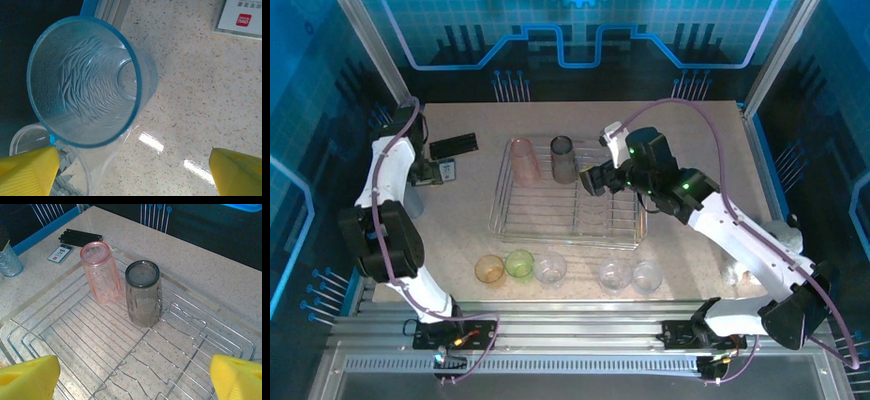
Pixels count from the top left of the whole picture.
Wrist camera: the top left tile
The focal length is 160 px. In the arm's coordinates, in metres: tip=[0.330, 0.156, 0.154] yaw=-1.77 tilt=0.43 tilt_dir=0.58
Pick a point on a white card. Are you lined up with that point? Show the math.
White card: at (241, 18)
Where the gripper would land: (164, 105)
Error right in the picture ≈ 0.081 m
Error up in the picture ≈ 0.104 m
Picture right, in the arm's axes = (cos(yaw), sin(yaw)) = (cos(-1.77), sin(-1.77)) = (-0.198, -0.980)
Picture up, in the arm's axes = (-sin(yaw), cos(yaw)) = (0.980, -0.198)
Move = error right · picture right + error up · picture up = 0.081 · (-0.198, -0.980) + 0.104 · (0.980, -0.198) = (0.086, -0.100) m
New position = tip + move = (0.330, 0.156) + (0.086, -0.100) = (0.416, 0.056) m
Length of the move = √(0.086² + (-0.100)²) = 0.132 m
Lined up (within 0.02 m)? 0.132 ≥ 0.02, so no
